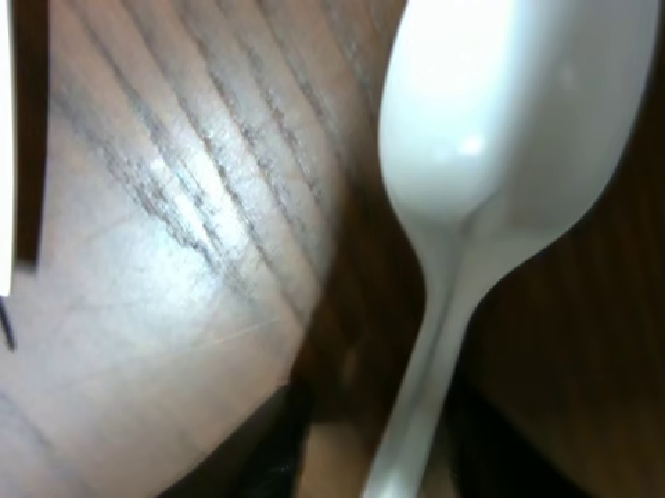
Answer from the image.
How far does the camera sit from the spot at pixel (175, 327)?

93 mm

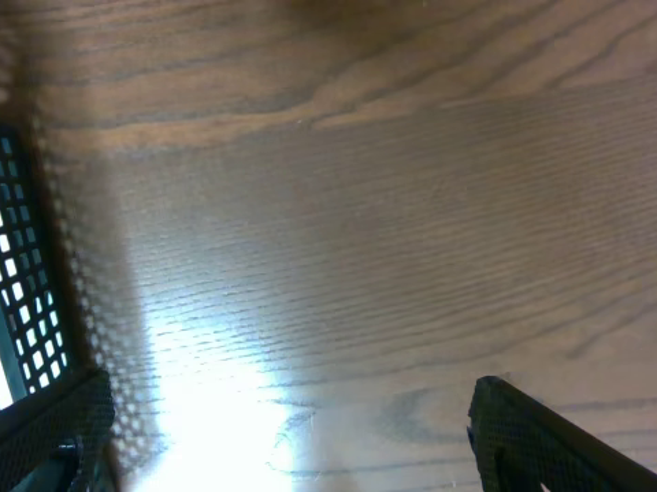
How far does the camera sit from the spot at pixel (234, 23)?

249 mm

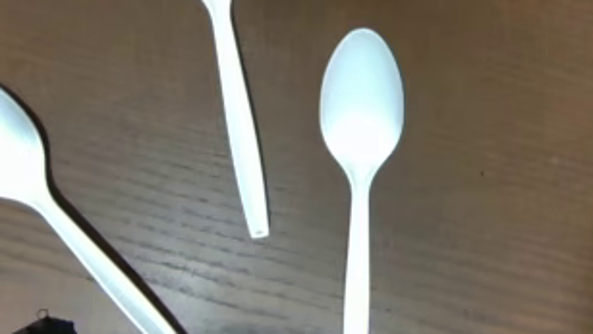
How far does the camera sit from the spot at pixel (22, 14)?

271 mm

